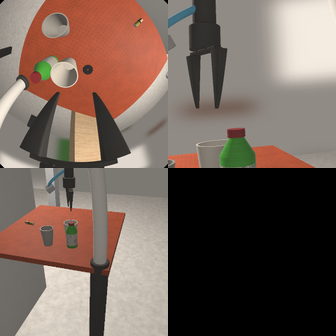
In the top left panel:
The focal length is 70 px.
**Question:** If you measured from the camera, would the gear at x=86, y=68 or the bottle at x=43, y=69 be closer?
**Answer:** the bottle

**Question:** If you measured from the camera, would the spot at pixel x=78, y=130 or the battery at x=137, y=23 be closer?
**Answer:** the battery at x=137, y=23

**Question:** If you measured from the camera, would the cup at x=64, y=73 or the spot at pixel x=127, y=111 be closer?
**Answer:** the cup at x=64, y=73

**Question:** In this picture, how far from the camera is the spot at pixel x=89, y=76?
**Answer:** about 31.0 cm

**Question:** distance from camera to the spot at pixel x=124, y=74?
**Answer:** about 31.3 cm

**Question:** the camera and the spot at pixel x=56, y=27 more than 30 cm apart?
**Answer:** no

